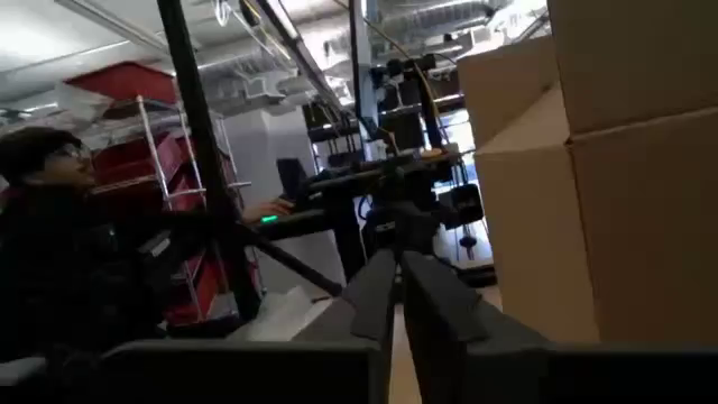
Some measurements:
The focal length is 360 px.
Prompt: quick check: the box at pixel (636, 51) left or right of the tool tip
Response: right

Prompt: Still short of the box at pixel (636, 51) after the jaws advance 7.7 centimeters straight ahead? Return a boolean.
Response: true

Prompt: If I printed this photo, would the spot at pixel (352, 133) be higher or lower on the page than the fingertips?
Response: higher

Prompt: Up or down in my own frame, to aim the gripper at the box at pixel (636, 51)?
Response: up

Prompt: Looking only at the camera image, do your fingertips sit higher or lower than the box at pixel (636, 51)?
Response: lower

